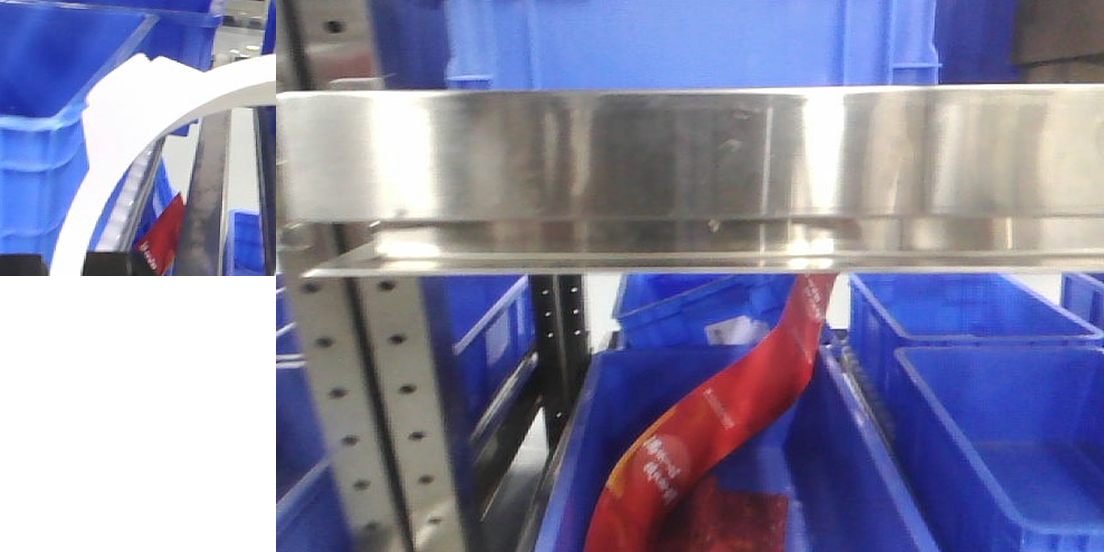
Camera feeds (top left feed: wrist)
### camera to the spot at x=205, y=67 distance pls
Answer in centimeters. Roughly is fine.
77 cm

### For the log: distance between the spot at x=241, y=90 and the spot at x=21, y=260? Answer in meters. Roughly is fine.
0.06 m

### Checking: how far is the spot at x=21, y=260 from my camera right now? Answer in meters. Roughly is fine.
0.11 m

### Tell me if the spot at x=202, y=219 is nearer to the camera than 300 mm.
no

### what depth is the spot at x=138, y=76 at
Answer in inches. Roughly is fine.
5 in

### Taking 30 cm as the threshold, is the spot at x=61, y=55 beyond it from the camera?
yes

